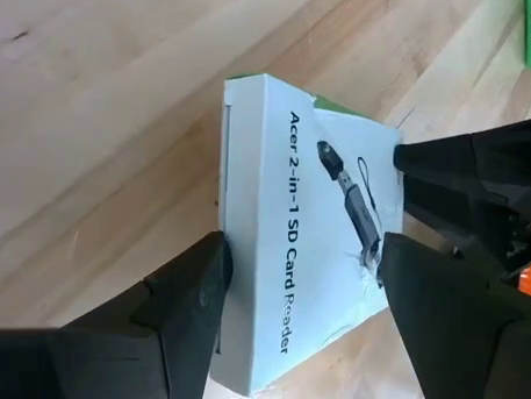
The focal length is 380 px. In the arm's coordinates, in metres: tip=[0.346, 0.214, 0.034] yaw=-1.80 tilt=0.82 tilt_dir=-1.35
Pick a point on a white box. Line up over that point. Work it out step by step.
White box: pixel (306, 292)
Spot straight below the gripper: (305, 252)
Offset right in the image ≈ 0.001 m
Offset up in the image ≈ -0.012 m
Image right, in the arm's axes = (cos(yaw), sin(yaw)) = (cos(-1.80), sin(-1.80)) = (-0.227, -0.974)
Image up, in the arm's axes = (-sin(yaw), cos(yaw)) = (0.974, -0.227)
Move = offset right · image right + offset up · image up = 0.001 · (-0.227, -0.974) + (-0.012) · (0.974, -0.227) = (-0.012, 0.002) m
New position = tip + move = (0.346, 0.214) + (-0.012, 0.002) = (0.334, 0.216) m
Distance to move = √((-0.012)² + 0.002²) = 0.012 m
Lined up to begin with (within 0.02 m)? 0.012 < 0.02, so yes
